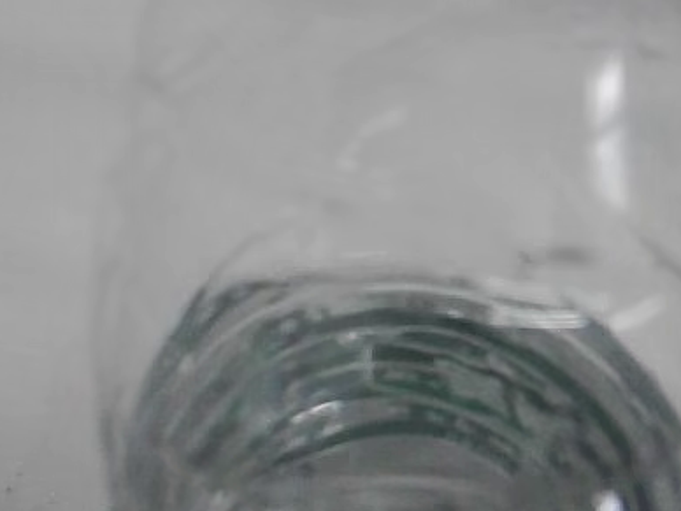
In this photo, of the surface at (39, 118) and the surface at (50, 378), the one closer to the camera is the surface at (50, 378).
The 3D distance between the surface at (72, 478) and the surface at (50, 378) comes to 3 centimetres.
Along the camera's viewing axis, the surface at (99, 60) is 33 centimetres out.
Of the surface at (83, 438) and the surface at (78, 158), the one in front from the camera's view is the surface at (83, 438).
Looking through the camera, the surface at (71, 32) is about 35 centimetres away.
